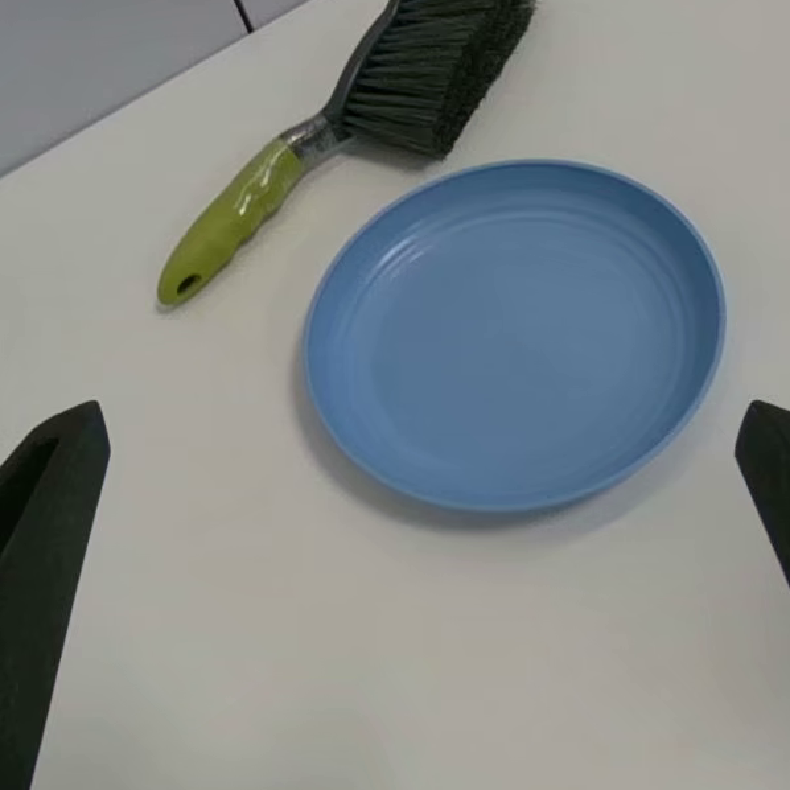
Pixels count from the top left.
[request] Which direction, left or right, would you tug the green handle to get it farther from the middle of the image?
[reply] left
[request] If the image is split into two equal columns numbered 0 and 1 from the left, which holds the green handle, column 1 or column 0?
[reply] column 0
